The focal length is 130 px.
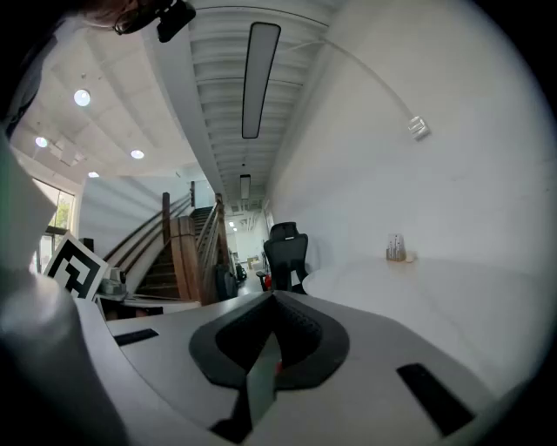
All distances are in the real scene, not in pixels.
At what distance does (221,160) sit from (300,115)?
1.59 meters

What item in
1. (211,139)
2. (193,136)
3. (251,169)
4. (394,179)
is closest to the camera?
(394,179)

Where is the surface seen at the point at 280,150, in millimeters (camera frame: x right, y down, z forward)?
(55, -1313, 2127)

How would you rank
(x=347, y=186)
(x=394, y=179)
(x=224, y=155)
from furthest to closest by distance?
(x=224, y=155), (x=347, y=186), (x=394, y=179)

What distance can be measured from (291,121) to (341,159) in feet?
3.93

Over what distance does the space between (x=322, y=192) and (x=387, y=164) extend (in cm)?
67.1

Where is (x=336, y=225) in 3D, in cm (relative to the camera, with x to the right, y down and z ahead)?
(50.7, 0.2, 107.6)

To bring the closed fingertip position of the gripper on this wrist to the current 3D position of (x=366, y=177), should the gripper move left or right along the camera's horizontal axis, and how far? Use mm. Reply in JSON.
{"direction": "right", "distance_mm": 568}

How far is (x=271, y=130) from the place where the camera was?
1.74m

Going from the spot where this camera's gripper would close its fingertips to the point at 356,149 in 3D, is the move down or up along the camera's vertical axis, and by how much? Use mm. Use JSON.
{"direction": "up", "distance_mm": 559}

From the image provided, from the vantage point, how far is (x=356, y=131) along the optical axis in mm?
687

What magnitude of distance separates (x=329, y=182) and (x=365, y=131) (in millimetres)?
507

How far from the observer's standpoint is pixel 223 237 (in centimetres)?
296.6

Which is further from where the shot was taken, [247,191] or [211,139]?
[247,191]

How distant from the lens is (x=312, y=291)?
1.727 ft

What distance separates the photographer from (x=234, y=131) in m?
1.61

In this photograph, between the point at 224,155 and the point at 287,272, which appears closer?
the point at 287,272

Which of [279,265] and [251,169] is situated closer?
[279,265]

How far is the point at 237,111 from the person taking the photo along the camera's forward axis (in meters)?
1.28

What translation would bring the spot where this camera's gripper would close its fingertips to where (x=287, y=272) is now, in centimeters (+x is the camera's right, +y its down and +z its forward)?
(11.4, 44.8, 123.7)

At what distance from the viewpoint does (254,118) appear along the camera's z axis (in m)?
1.09

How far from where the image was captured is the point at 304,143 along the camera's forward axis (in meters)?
1.36

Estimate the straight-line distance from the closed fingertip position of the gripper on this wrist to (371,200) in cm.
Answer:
86.5

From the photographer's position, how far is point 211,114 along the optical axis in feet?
4.02

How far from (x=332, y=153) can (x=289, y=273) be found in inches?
47.43

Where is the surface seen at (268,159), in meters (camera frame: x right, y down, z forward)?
(-0.184, -1.319, 2.498)

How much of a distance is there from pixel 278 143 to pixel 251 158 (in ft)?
1.97
